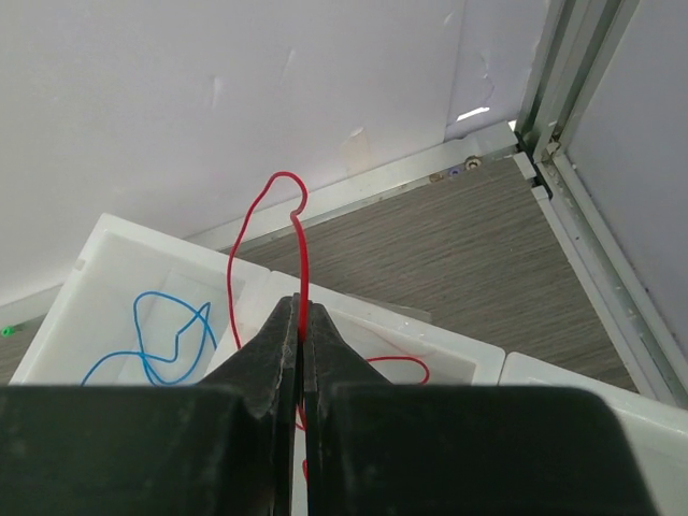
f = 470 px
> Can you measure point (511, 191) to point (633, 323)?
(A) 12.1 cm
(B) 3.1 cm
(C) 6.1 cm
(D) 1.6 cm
A
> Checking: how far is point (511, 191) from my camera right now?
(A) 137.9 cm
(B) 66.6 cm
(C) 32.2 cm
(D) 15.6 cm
C
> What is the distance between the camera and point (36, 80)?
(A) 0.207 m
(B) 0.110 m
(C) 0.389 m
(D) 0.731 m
A
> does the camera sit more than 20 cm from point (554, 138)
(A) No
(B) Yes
B
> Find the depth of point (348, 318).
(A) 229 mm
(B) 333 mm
A
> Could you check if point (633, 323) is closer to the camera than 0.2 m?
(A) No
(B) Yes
A
